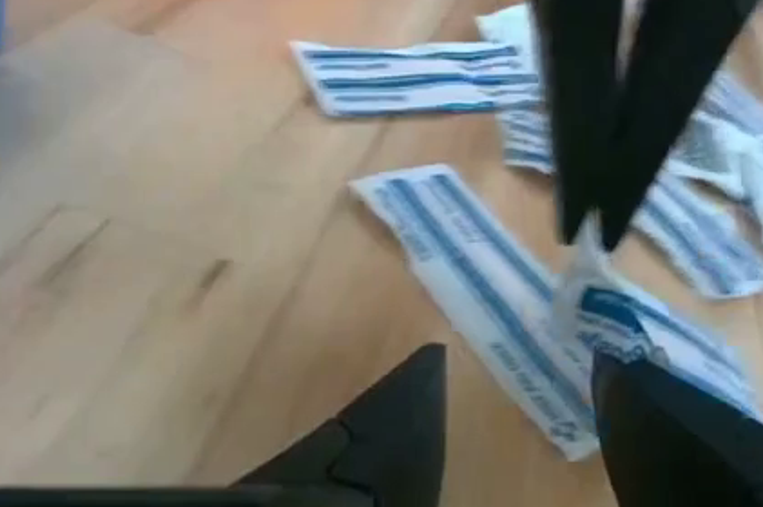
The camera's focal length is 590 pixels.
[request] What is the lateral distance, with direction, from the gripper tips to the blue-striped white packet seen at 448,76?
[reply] The left-right offset of the blue-striped white packet seen at 448,76 with respect to the end effector is 1.8 cm left.
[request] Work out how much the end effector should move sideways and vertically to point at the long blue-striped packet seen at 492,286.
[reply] In the plane at right angles to the fingers, the tool must move to align with the long blue-striped packet seen at 492,286 by 0.5 cm left and 0.2 cm up.
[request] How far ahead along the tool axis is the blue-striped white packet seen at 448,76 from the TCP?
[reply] For the fingertips to be even with the blue-striped white packet seen at 448,76, the arm must advance 12.1 cm.
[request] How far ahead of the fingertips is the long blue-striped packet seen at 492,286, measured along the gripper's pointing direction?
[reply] The along-axis distance from the fingertips to the long blue-striped packet seen at 492,286 works out to 4.0 cm.
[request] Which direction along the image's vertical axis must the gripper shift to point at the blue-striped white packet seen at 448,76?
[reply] In my own camera frame, to point at the blue-striped white packet seen at 448,76 I have to go up.
